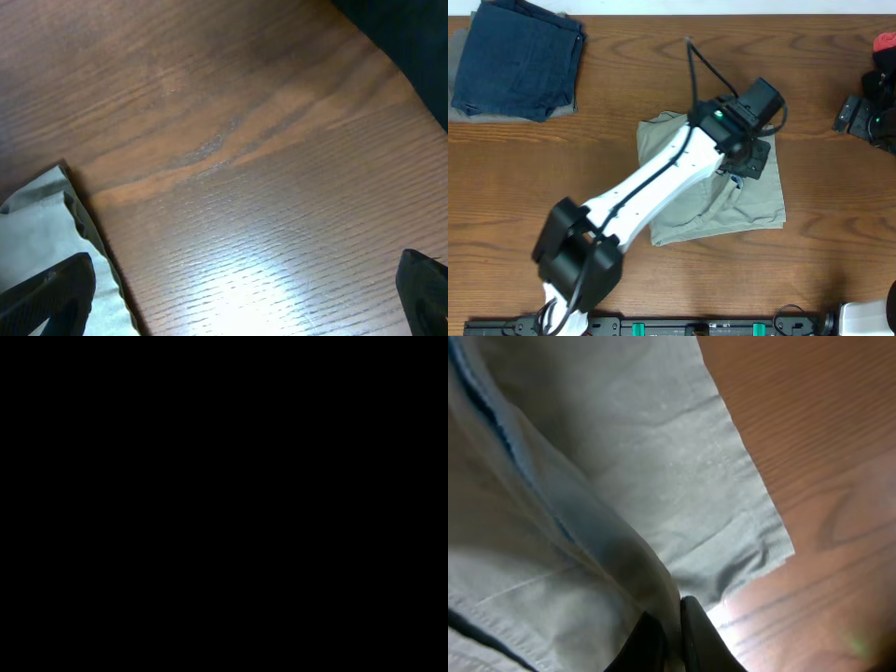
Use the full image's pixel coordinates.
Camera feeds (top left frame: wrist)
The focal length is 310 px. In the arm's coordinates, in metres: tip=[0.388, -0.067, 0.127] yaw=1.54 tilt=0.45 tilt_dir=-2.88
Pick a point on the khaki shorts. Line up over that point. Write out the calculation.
Khaki shorts: at (28, 222)
Where the gripper would land: (268, 211)
Offset right in the picture ≈ -0.204 m
Offset up in the picture ≈ -0.016 m
Picture right, in the arm's axes = (cos(yaw), sin(yaw)) = (cos(1.54), sin(1.54)) = (0.031, 1.000)
Picture up, in the arm's axes = (-sin(yaw), cos(yaw)) = (-1.000, 0.031)
Move = offset right · picture right + offset up · picture up = -0.204 · (0.031, 1.000) + (-0.016) · (-1.000, 0.031) = (0.010, -0.204) m
Target = tip + move = (0.388, -0.067) + (0.010, -0.204) = (0.398, -0.271) m
Distance to move = √(0.010² + (-0.204)²) = 0.204 m
Lined up before the move (within 0.02 m)? 0.204 ≥ 0.02, so no
